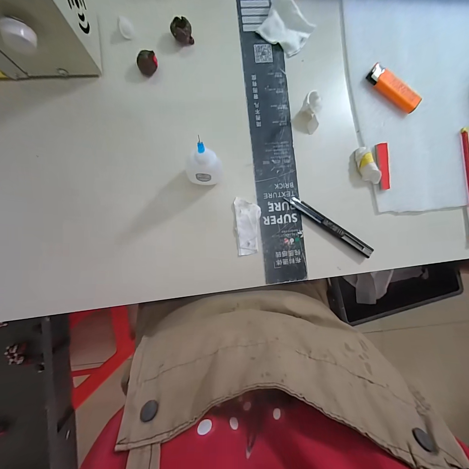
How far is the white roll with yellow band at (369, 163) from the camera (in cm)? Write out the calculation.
Edge pixels: (358, 148), (376, 184)
Physical size ≈ 5.6 cm
Size in the image = √((376 − 358)² + (184 − 148)²) = 40 px
Focal length ≈ 230 px
Distance from the camera = focal length × physical size ÷ size in the image = 230 × 5.6 ÷ 40 = 32.2 cm
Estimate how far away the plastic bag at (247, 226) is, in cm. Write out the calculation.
Edge pixels: (242, 198), (247, 255)
Physical size ≈ 7.6 cm
Size in the image = √((247 − 242)² + (255 − 198)²) = 57 px
Distance from the camera = focal length × physical size ÷ size in the image = 230 × 7.6 ÷ 57 = 30.7 cm
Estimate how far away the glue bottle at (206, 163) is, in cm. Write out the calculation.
Edge pixels: (198, 135), (198, 184)
Physical size ≈ 5.6 cm
Size in the image = 184 − 135 = 49 px
Distance from the camera = focal length × physical size ÷ size in the image = 230 × 5.6 ÷ 49 = 26.3 cm
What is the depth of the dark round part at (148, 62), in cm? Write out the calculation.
Edge pixels: (147, 50), (147, 77)
Physical size ≈ 3.5 cm
Size in the image = 77 − 50 = 27 px
Distance from the camera = focal length × physical size ÷ size in the image = 230 × 3.5 ÷ 27 = 29.8 cm
